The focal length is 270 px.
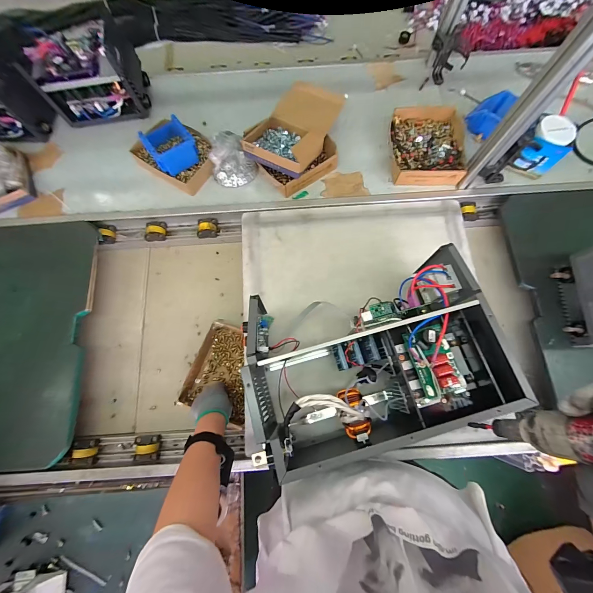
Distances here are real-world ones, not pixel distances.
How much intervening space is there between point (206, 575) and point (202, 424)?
0.896 ft

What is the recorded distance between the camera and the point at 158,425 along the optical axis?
26.99 inches

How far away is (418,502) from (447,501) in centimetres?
5.1

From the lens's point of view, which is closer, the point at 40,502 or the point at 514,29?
the point at 40,502

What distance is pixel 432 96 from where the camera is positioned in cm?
84.6

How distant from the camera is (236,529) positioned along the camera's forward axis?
2.943 feet

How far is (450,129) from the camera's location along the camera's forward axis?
797 millimetres

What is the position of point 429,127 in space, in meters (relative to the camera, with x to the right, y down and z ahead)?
(0.387, -0.492, 0.800)

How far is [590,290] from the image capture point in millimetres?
580

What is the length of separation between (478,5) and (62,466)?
200.2 cm

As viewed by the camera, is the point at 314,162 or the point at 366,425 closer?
the point at 366,425

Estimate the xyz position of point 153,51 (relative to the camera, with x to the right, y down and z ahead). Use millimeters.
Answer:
(-551, -944, 1056)

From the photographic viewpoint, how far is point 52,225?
68.1 cm

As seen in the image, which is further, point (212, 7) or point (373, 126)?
point (212, 7)

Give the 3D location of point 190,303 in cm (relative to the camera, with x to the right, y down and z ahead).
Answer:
(-29.6, 1.9, 75.8)

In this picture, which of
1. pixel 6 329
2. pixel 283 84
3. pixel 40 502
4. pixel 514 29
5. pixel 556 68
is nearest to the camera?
pixel 556 68

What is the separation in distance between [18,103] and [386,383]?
1187mm

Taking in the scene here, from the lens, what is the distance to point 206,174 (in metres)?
0.767

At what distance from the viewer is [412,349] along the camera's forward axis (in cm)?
48.3

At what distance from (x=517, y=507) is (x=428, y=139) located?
1.493 metres

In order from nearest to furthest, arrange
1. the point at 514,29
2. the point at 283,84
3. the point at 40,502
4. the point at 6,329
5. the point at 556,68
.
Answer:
the point at 556,68
the point at 40,502
the point at 6,329
the point at 283,84
the point at 514,29

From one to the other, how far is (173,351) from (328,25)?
4.355ft

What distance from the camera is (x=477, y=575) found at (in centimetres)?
24.4
